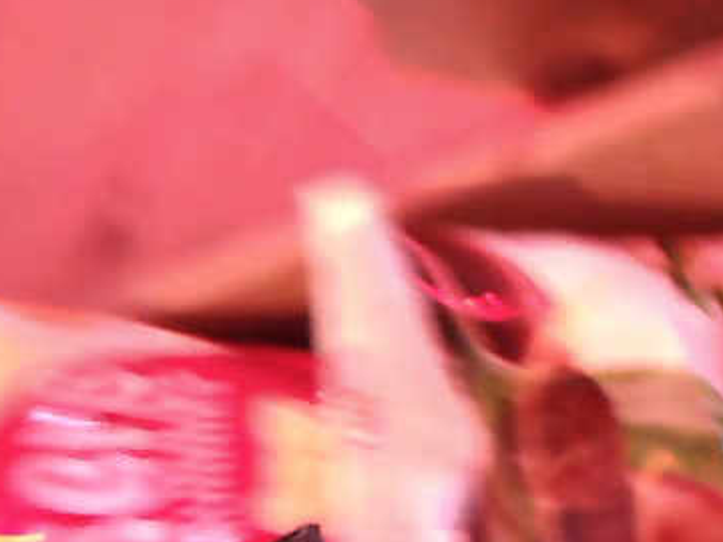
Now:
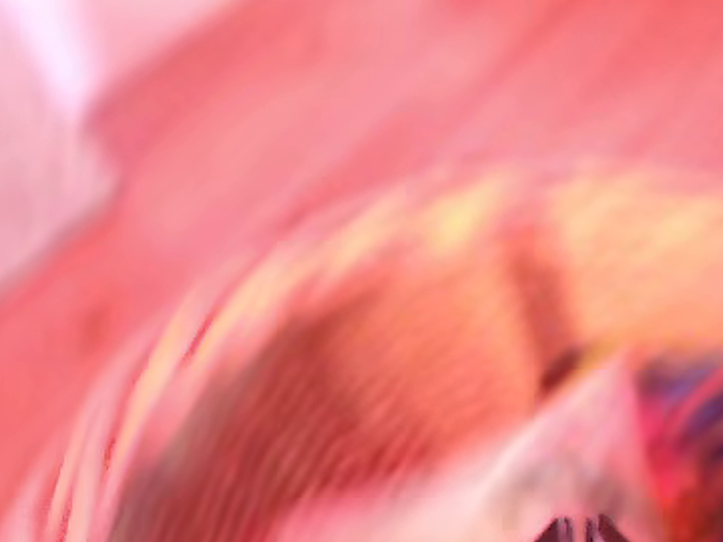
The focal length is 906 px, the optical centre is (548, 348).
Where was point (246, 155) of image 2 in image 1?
out of view
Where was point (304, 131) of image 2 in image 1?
out of view
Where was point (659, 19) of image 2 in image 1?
out of view
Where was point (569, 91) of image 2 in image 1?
out of view
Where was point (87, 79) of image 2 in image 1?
out of view
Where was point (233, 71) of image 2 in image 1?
out of view
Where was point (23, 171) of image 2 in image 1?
out of view
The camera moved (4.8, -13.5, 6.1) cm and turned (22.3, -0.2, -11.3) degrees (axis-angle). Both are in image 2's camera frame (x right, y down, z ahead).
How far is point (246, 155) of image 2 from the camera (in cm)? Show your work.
Same point in image 1: out of view, so can't triangulate
Depth by eye ~ 46.7 cm
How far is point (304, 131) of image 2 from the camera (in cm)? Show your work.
Same point in image 1: out of view, so can't triangulate
Depth by eye ~ 47.1 cm
